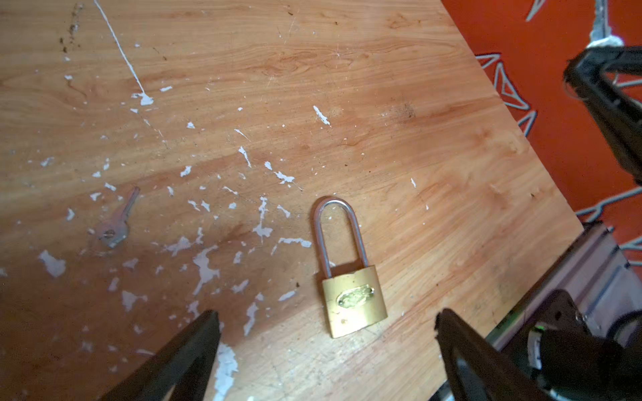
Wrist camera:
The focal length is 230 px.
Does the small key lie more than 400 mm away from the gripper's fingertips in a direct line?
no
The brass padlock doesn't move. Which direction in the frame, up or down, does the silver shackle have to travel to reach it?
down
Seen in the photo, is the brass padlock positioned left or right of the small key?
right
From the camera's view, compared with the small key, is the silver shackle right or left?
right
